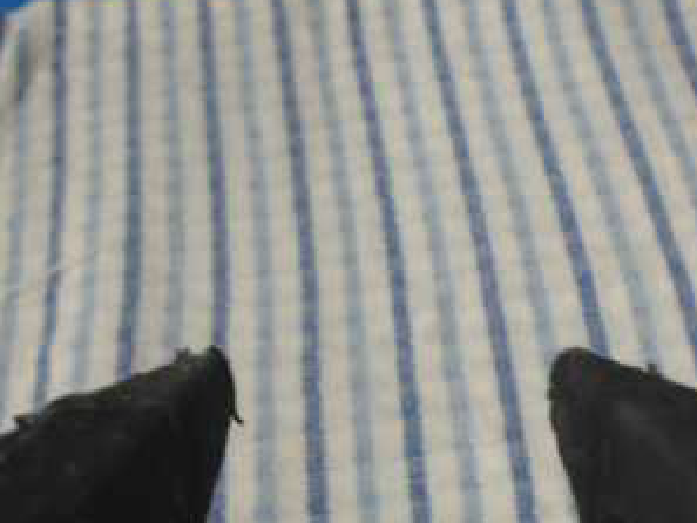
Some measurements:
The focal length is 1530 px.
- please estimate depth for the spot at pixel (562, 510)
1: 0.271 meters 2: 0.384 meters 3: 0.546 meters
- 2: 0.384 meters
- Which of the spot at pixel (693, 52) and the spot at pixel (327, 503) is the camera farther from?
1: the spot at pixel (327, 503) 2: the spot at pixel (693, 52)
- 2: the spot at pixel (693, 52)
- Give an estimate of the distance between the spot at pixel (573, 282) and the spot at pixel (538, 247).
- 0.018 meters.
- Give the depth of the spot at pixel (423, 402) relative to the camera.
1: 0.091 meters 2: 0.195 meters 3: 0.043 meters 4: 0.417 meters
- 4: 0.417 meters
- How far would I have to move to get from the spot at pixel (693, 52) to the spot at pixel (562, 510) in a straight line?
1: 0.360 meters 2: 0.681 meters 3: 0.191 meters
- 3: 0.191 meters
